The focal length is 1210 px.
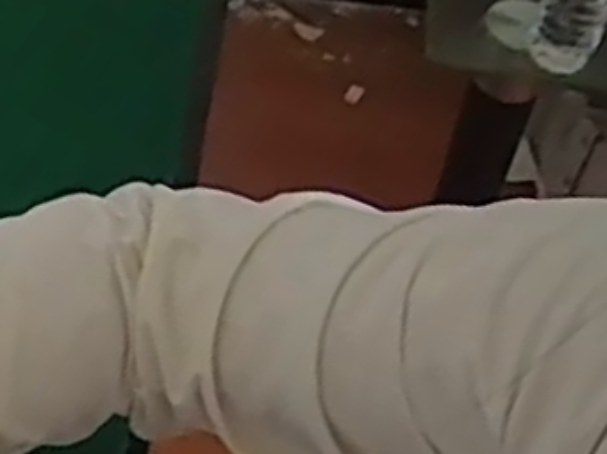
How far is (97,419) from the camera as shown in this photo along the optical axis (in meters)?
0.427

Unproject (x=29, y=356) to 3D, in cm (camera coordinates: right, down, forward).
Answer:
(-8.9, 4.2, 38.7)

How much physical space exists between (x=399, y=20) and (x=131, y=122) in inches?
44.94

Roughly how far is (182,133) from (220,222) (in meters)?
0.229

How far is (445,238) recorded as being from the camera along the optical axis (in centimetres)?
37.0

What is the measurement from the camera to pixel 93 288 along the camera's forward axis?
0.397 metres

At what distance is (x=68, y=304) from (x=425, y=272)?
117 mm

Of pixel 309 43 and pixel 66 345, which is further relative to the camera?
pixel 309 43

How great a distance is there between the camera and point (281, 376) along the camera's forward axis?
378 mm

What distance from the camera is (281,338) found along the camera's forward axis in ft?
1.232

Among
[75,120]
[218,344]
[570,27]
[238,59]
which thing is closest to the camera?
[218,344]

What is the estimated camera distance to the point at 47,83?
2.163ft

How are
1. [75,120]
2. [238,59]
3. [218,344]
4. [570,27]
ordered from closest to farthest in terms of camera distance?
[218,344] → [75,120] → [570,27] → [238,59]

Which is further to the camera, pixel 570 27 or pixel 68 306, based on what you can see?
pixel 570 27

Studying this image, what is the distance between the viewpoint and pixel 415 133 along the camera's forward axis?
5.527ft

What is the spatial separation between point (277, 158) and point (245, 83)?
133mm

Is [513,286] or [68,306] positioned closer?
[513,286]

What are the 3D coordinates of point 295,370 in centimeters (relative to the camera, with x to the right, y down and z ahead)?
(-0.3, 4.5, 37.7)

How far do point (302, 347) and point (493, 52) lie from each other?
864 mm

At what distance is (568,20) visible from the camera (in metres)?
1.104

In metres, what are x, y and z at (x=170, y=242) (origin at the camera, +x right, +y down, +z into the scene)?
(-0.044, 0.005, 0.402)

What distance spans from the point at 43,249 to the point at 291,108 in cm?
127.9

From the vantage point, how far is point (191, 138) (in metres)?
0.634
